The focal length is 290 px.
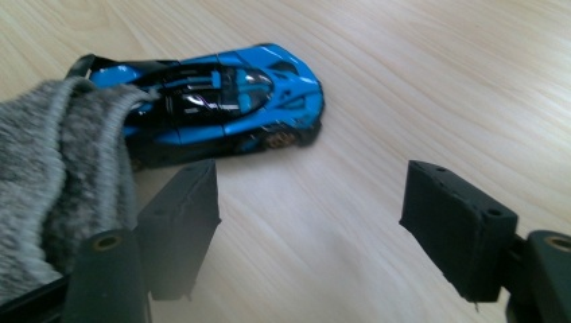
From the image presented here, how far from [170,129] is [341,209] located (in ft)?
0.343

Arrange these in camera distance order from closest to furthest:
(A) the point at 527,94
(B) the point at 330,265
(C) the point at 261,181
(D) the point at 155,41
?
(B) the point at 330,265
(C) the point at 261,181
(A) the point at 527,94
(D) the point at 155,41

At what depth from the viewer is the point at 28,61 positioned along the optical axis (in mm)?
220

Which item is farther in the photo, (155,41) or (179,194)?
(155,41)

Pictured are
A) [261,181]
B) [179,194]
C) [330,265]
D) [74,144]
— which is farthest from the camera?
[261,181]

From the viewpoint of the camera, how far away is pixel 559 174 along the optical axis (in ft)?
0.566

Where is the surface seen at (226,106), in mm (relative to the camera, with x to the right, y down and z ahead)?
(-32, -30, 164)

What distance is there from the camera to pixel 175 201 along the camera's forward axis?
73 millimetres

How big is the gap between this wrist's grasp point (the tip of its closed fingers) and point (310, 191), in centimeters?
6.0

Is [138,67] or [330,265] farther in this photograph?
[138,67]

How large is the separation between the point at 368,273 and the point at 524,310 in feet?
0.304

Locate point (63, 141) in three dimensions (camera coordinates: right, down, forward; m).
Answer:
(-0.092, -0.008, 0.121)

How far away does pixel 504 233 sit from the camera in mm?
67

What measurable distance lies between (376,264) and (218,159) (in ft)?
0.354

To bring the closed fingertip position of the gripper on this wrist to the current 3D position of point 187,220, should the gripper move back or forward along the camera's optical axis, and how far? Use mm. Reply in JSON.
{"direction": "back", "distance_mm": 37}

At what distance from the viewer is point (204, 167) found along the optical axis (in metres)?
0.093

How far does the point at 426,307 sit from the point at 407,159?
8.2 centimetres

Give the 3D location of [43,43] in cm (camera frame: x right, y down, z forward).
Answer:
(-18.9, -9.2, 22.8)

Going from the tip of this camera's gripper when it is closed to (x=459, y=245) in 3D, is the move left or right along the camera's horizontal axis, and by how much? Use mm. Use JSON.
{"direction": "right", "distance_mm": 36}

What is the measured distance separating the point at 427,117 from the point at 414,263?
0.310ft

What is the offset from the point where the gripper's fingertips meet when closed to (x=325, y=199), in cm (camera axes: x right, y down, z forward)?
(1.4, 1.6, 5.6)

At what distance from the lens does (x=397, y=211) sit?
0.165 meters

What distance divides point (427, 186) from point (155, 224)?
0.075 meters

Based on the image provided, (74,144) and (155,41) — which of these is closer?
(74,144)

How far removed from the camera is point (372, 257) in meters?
0.154

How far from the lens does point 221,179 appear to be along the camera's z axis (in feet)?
0.574

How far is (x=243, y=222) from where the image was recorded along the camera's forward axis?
0.164m
